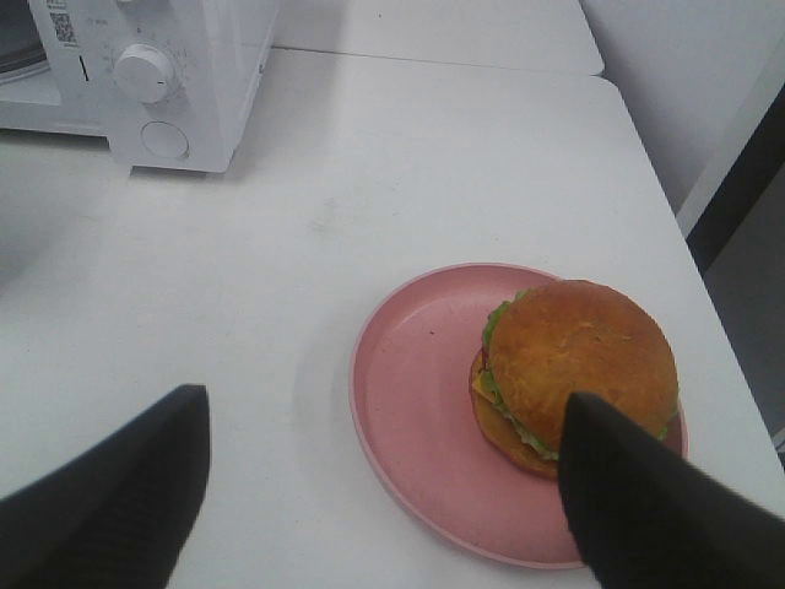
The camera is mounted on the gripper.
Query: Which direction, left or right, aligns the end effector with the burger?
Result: Right.
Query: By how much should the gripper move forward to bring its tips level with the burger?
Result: Roughly 16.7 centimeters.
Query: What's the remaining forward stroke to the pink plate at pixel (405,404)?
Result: Roughly 22.9 centimeters.
